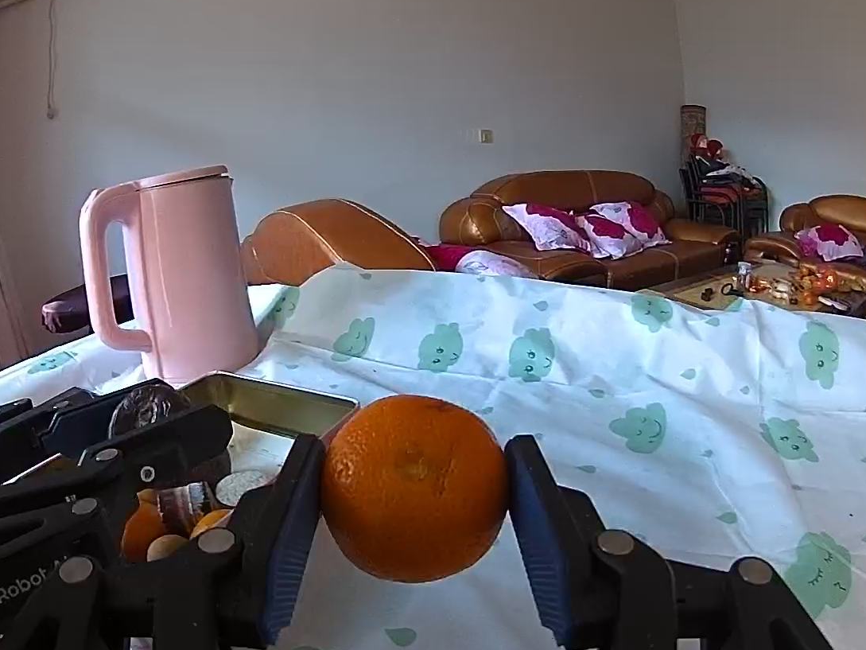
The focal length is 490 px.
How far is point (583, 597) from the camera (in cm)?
6.6
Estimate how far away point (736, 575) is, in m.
0.062
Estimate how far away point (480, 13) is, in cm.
270.9
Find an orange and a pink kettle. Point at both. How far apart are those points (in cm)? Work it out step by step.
Orange: pixel (416, 471), depth ≈ 10.2 cm
Pink kettle: pixel (187, 281), depth ≈ 45.3 cm
Offset in the image plane ≈ 23.8 cm
Depth offset = 45.3 - 10.2 = 35.1 cm
Distance = sqrt(offset in the image plane^2 + depth offset^2) = sqrt(23.8^2 + 35.1^2) = 42.4 cm
